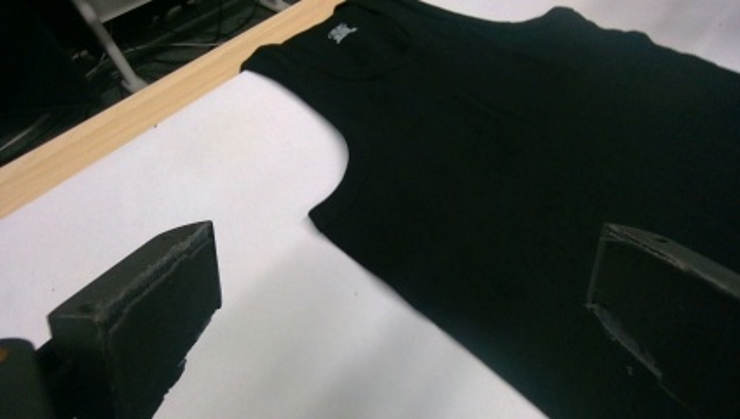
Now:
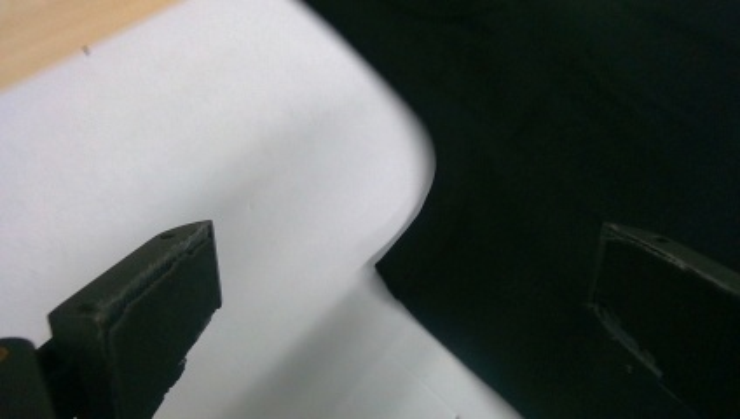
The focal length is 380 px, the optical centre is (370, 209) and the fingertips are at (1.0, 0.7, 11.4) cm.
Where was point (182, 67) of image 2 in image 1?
[206, 127]
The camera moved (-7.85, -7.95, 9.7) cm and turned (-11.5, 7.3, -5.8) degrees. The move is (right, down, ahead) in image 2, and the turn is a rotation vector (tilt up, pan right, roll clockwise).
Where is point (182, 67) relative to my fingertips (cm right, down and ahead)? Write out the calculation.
In image 1: (206, 127)
Lens distortion: small
Corrected for the turn = (206, 127) rotated by (11.5, -7.3, 5.8) degrees = (144, 12)
Parallax in y = 12 - 67 = -55 px
Pixels from centre = 12 - 209 = -197 px
Depth = (focal length * move down - pixels from centre * move ahead) / parallax = (380 * (-7.95) - (-197) * 9.7) / (-55) = (-3021 - (-1910.9)) / (-55) = -1110.1 / (-55) = 20.2 cm
Right of the camera ≈ -10.1 cm
Down from the camera ≈ -7.7 cm
From the fingertips = (right, down, depth) - fingertips = (-10.1, -7.7, 20.2) - (1.0, 0.7, 11.4) = (-11.1, -8.4, 8.8) cm
Between the fingers? no
